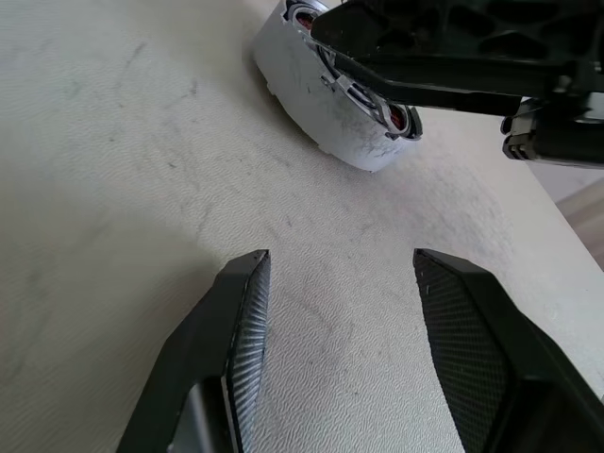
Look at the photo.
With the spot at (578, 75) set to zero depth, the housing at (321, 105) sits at 5.4 cm.
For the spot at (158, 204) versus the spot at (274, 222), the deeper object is the spot at (274, 222).
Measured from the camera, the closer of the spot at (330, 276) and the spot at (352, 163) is the spot at (330, 276).
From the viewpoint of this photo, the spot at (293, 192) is 14.6 cm away.
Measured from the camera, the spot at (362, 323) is 13.4 cm away.
